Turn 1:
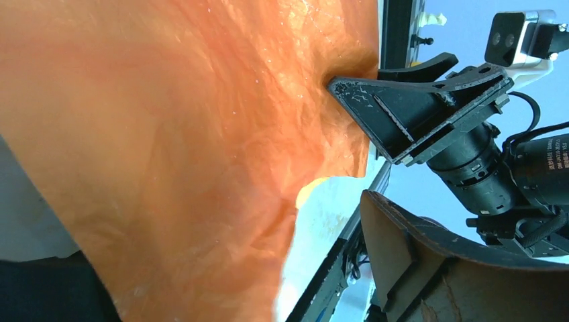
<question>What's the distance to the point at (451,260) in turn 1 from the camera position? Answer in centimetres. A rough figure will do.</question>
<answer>7 cm</answer>
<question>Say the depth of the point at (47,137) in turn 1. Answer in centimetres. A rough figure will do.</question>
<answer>9 cm</answer>
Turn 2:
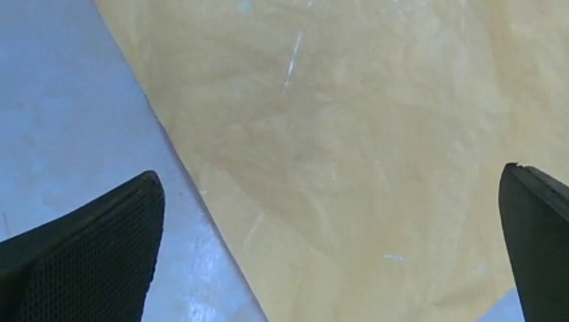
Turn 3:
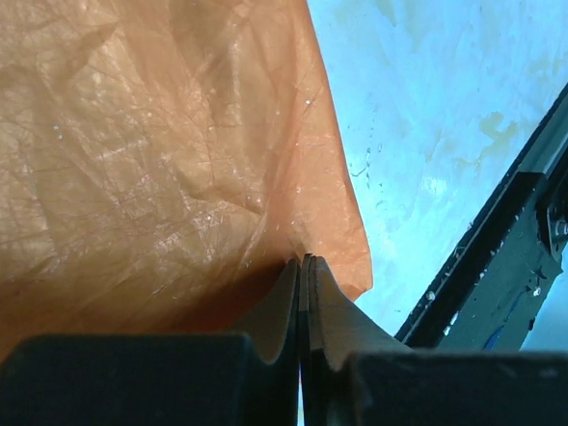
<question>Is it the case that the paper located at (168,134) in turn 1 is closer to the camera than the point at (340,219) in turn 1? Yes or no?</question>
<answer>yes</answer>
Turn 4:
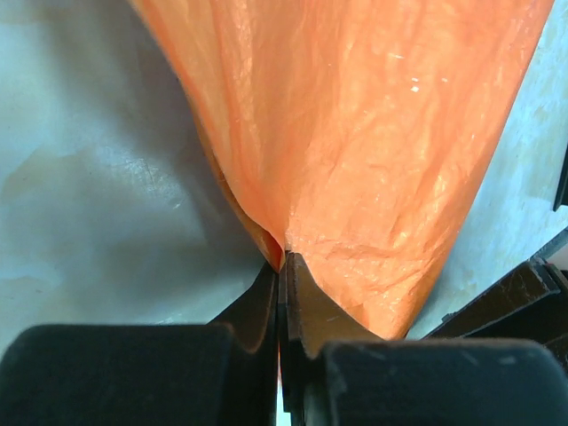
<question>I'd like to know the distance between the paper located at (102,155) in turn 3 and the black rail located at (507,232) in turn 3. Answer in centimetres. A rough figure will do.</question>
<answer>26 cm</answer>
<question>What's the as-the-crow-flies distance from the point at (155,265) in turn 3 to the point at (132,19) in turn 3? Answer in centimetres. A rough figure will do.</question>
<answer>6 cm</answer>
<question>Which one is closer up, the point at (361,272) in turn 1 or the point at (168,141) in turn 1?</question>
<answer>the point at (168,141) in turn 1</answer>
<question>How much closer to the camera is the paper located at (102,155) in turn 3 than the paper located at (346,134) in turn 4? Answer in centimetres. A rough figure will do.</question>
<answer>5 cm</answer>
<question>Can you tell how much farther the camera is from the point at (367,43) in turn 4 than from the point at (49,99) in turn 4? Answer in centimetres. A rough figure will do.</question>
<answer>6 cm</answer>
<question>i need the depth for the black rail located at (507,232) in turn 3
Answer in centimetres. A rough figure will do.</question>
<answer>28 cm</answer>
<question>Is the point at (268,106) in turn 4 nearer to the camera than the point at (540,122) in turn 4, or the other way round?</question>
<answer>the point at (268,106) in turn 4</answer>
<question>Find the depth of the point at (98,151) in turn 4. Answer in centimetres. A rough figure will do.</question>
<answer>10 cm</answer>
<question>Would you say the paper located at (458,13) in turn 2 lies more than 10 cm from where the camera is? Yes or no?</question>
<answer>yes</answer>
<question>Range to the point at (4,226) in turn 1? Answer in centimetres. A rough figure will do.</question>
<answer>8 cm</answer>
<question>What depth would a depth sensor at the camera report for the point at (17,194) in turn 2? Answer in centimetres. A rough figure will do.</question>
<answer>23 cm</answer>
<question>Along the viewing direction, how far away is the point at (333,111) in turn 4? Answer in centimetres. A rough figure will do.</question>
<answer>15 cm</answer>
